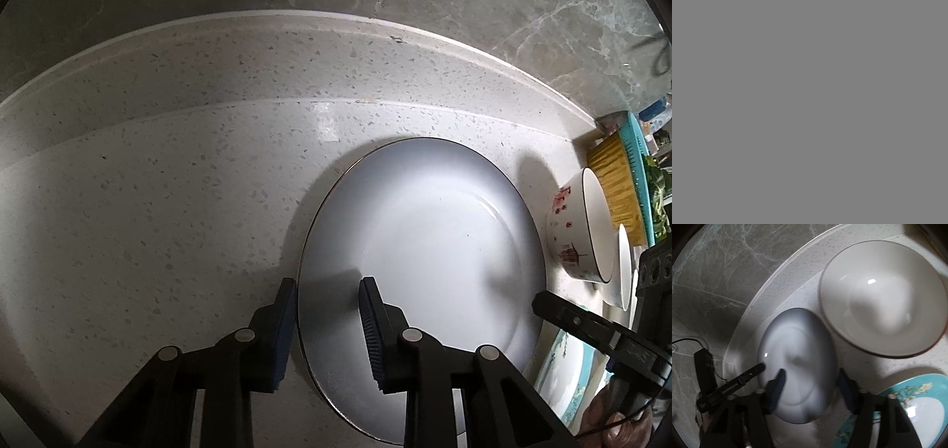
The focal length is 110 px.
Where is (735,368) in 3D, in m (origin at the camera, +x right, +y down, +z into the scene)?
(-0.331, 0.115, 0.378)

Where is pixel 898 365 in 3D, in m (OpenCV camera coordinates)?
(0.091, 0.023, 0.078)

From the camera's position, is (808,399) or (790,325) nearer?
(808,399)

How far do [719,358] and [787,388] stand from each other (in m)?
0.46

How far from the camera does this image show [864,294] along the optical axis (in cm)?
10.0

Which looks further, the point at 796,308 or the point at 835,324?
the point at 796,308

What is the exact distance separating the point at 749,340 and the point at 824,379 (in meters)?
0.27

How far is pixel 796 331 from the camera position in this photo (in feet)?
0.51

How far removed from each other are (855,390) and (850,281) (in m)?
0.10

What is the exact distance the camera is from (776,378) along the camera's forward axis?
0.309ft

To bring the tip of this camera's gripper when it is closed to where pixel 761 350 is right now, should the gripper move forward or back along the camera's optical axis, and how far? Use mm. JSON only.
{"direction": "forward", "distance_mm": 78}

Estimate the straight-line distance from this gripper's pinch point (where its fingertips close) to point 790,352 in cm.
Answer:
4.7

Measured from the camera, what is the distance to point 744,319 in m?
0.21

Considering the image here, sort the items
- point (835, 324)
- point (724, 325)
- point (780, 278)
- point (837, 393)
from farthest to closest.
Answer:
point (724, 325) → point (780, 278) → point (837, 393) → point (835, 324)

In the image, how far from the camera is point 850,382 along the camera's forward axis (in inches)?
3.30

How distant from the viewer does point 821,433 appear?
11.5 centimetres

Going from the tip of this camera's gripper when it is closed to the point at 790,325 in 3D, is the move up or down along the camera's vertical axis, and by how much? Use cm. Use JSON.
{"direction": "up", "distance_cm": 6.3}

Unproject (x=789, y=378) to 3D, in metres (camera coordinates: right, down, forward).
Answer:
(-0.030, 0.054, 0.151)

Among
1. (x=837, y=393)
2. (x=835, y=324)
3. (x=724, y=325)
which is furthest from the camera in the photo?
(x=724, y=325)

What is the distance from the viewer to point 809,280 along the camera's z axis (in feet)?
0.54

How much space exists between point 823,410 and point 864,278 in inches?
6.35

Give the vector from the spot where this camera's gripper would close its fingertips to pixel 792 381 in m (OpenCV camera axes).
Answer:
(-0.026, 0.020, 0.018)

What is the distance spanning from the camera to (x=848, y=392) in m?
0.08

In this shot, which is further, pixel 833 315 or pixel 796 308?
pixel 796 308

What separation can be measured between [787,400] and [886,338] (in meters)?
0.15

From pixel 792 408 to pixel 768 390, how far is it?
0.267ft

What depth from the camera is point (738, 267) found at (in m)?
0.11
